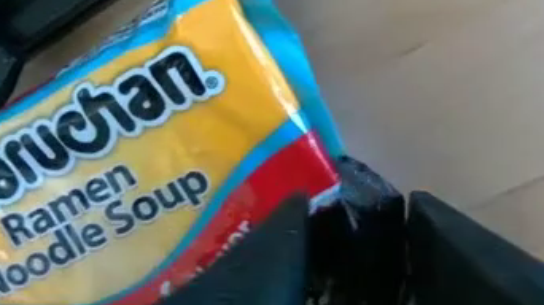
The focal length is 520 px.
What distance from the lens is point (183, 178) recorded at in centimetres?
11.7

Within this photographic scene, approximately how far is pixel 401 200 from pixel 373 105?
0.033 m

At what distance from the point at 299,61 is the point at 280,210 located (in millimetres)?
36

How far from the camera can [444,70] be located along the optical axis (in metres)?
0.127

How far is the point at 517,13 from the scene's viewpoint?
118mm

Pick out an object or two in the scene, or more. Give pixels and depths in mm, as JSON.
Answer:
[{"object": "yellow-orange Maruchan packet", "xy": [99, 180], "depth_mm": 125}]

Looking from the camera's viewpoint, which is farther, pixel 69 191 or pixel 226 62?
pixel 69 191

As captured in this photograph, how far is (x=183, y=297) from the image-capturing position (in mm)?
64

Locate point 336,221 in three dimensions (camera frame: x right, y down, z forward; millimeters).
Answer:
(13, 13, 99)

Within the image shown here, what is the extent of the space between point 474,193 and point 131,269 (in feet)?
0.296

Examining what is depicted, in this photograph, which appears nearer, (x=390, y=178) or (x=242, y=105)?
(x=242, y=105)

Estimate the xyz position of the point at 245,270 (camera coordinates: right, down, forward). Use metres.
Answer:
(-0.003, 0.016, 0.071)

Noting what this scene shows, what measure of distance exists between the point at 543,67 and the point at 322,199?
0.216 ft

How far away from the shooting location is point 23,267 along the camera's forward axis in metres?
0.136

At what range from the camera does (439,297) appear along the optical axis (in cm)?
8.5

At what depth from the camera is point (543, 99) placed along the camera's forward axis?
123 mm

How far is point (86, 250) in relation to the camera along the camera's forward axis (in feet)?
0.431
